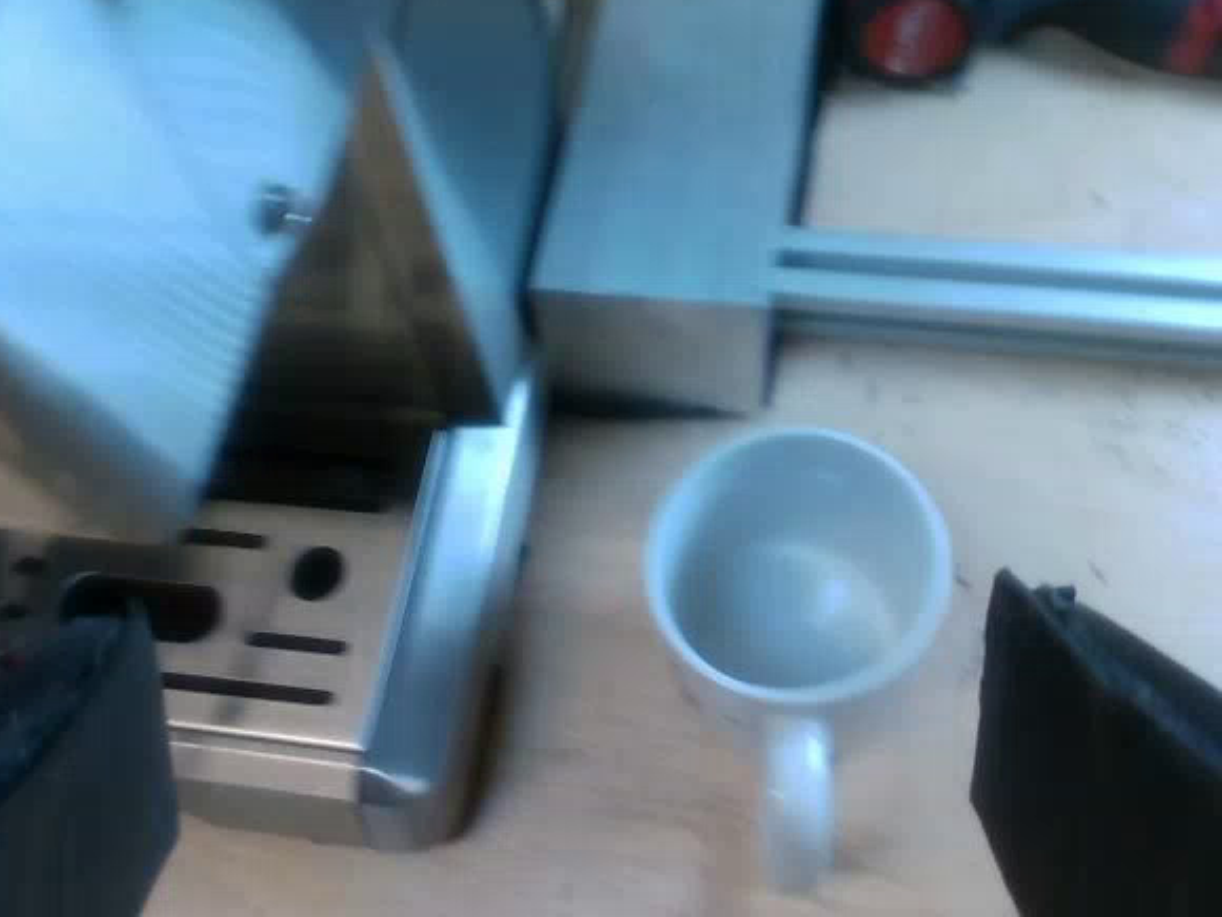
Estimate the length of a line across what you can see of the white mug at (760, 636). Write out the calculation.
True size ≈ 6.8 cm
Edge pixels: (647, 584), (880, 692)
Size in the image = √((880 - 647)² + (692 - 584)²) = 257 px
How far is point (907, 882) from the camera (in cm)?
40.2
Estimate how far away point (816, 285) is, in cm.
46.5
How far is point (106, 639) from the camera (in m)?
0.09
